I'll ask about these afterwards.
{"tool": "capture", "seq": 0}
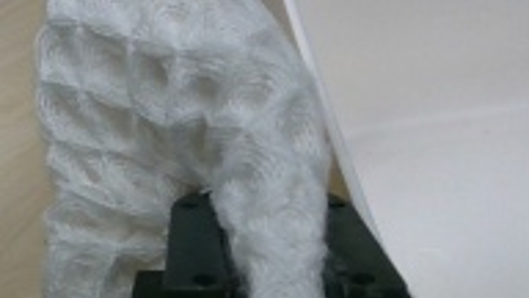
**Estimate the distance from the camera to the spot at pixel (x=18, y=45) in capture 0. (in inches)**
The spot at pixel (x=18, y=45) in capture 0 appears at a camera distance of 13.6 in.

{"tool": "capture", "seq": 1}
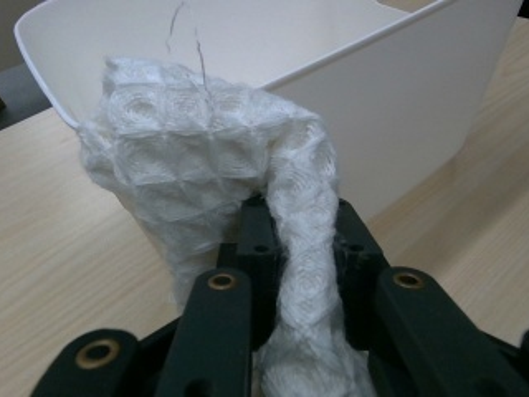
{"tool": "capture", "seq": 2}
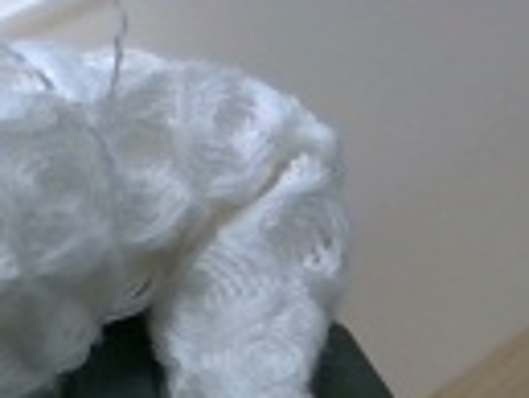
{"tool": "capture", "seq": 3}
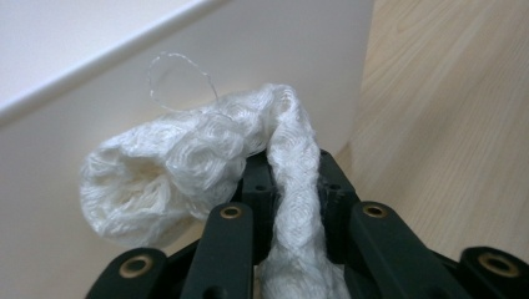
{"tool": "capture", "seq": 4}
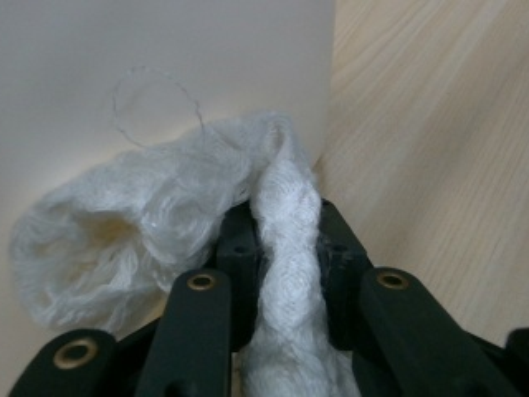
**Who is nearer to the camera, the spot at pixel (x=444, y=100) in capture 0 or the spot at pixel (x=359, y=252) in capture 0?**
Looking at the spot at pixel (x=444, y=100) in capture 0 and the spot at pixel (x=359, y=252) in capture 0, what sits nearer the lens is the spot at pixel (x=359, y=252) in capture 0.

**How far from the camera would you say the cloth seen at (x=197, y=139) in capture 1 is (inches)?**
The depth of the cloth seen at (x=197, y=139) in capture 1 is 3.4 in.

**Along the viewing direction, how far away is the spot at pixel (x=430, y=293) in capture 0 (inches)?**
Looking through the camera, the spot at pixel (x=430, y=293) in capture 0 is about 9.9 in away.

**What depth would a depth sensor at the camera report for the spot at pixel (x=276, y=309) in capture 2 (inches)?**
The distance between the lens and the spot at pixel (x=276, y=309) in capture 2 is 3.5 in.

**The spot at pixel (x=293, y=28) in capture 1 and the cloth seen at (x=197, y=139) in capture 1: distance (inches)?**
The distance separating the spot at pixel (x=293, y=28) in capture 1 and the cloth seen at (x=197, y=139) in capture 1 is roughly 11.3 in.

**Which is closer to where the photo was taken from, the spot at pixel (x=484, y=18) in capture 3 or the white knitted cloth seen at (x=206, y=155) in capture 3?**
Measured from the camera, the closer of the spot at pixel (x=484, y=18) in capture 3 and the white knitted cloth seen at (x=206, y=155) in capture 3 is the white knitted cloth seen at (x=206, y=155) in capture 3.

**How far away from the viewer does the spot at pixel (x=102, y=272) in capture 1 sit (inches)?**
The distance from the camera to the spot at pixel (x=102, y=272) in capture 1 is 10.2 in.

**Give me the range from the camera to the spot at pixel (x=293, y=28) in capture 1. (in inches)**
Along the camera's viewing axis, the spot at pixel (x=293, y=28) in capture 1 is 13.0 in out.

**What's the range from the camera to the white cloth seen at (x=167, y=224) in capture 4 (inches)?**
The white cloth seen at (x=167, y=224) in capture 4 sits 3.2 in from the camera.

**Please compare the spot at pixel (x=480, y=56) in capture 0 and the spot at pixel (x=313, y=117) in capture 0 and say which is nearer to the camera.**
Checking the spot at pixel (x=480, y=56) in capture 0 against the spot at pixel (x=313, y=117) in capture 0, the one with less depth is the spot at pixel (x=313, y=117) in capture 0.

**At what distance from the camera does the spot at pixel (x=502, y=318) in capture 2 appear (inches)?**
The spot at pixel (x=502, y=318) in capture 2 appears at a camera distance of 9.1 in.

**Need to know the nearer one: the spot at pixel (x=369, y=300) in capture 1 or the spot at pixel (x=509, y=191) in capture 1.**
Looking at the spot at pixel (x=369, y=300) in capture 1 and the spot at pixel (x=509, y=191) in capture 1, the camera sits closer to the spot at pixel (x=369, y=300) in capture 1.

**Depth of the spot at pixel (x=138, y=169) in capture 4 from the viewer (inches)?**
The distance between the lens and the spot at pixel (x=138, y=169) in capture 4 is 3.3 in.

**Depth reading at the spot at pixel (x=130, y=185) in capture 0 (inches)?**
The spot at pixel (x=130, y=185) in capture 0 lies at roughly 4.2 in from the camera.

